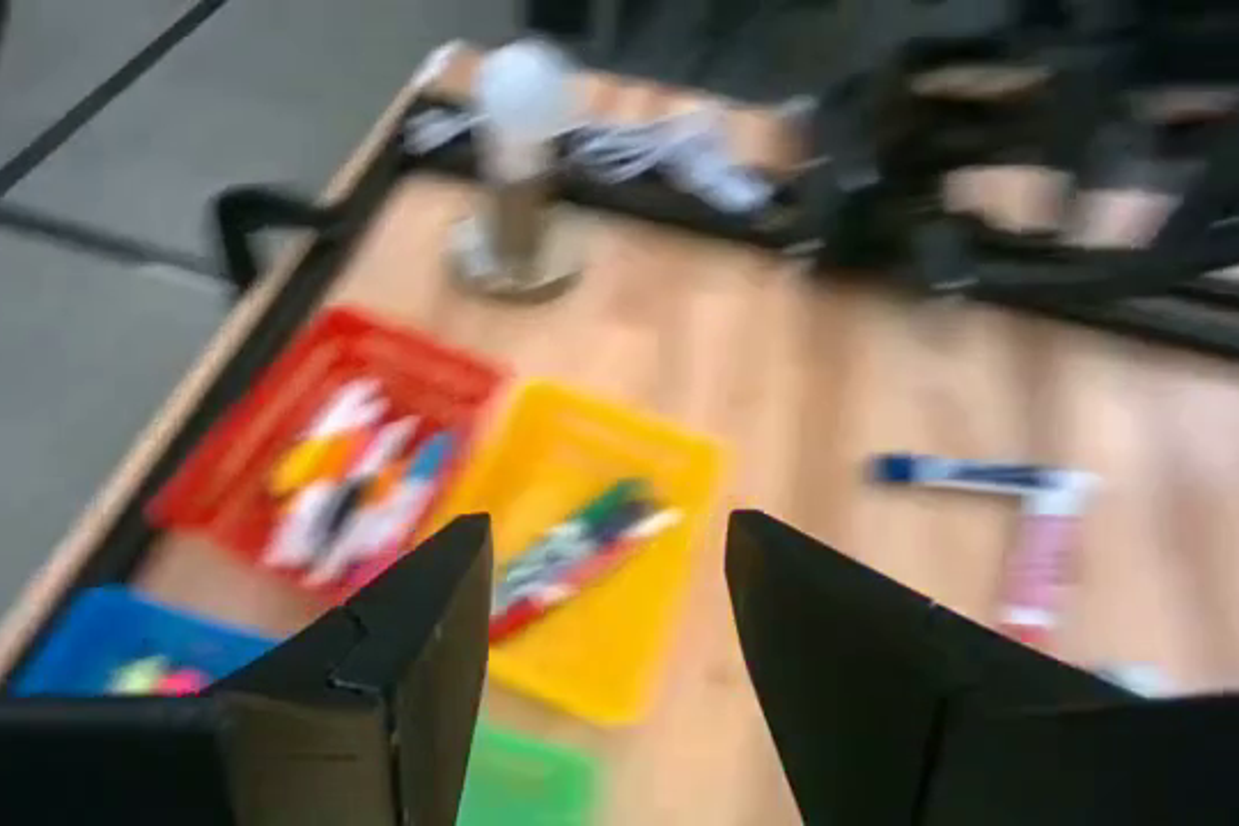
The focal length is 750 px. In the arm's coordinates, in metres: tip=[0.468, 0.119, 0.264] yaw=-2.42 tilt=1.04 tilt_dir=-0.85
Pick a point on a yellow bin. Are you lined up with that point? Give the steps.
Yellow bin: at (572, 443)
Where the gripper would land if lowered vertically: below the picture
Error right in the picture: about 0.003 m
Error up in the picture: about 0.202 m
Picture right, in the arm's axes = (cos(yaw), sin(yaw)) = (cos(-2.42), sin(-2.42)) = (-0.751, -0.661)
Picture up, in the arm's axes = (-sin(yaw), cos(yaw)) = (0.661, -0.751)
Move = error right * picture right + error up * picture up = 0.003 * (-0.751, -0.661) + 0.202 * (0.661, -0.751) = (0.131, -0.154) m
Target = tip + move = (0.468, 0.119) + (0.131, -0.154) = (0.599, -0.035) m
Distance to move = sqrt(0.131^2 + (-0.154)^2) = 0.202 m
Lined up (within 0.02 m)? 0.202 >= 0.02, so no
